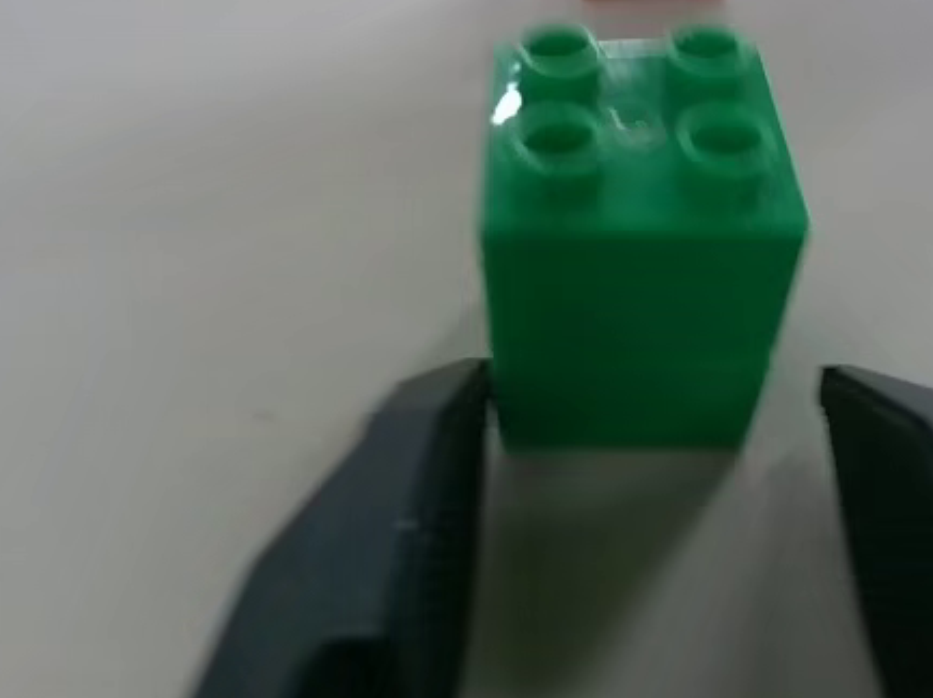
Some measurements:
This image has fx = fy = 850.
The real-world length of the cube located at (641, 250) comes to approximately 0.049m.
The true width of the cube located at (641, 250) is 0.031m.
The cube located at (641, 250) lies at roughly 0.082m from the camera.
